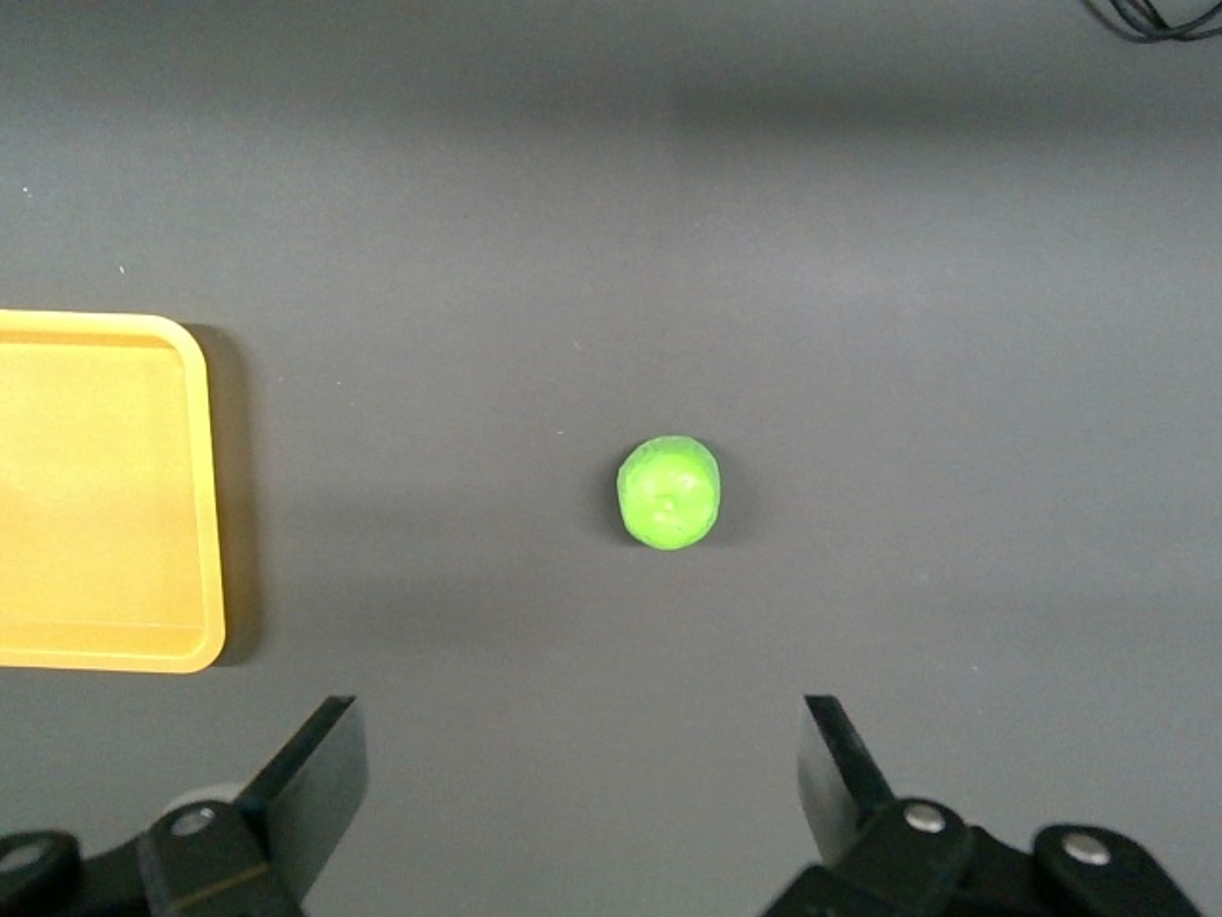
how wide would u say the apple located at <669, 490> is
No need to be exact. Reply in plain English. I'd say 7 centimeters.
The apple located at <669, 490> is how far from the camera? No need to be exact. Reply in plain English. I'd say 47 centimeters.
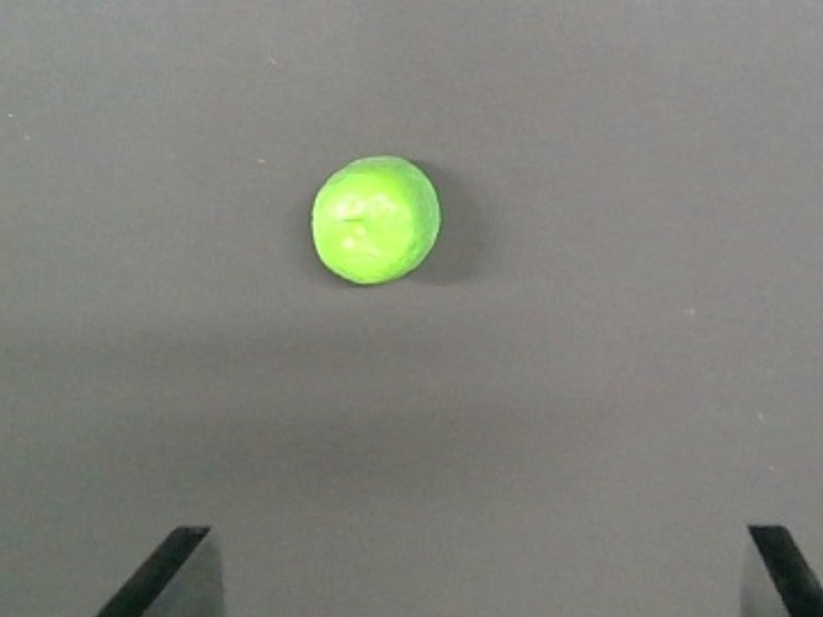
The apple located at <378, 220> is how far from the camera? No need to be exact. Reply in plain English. I'd say 49 centimeters.
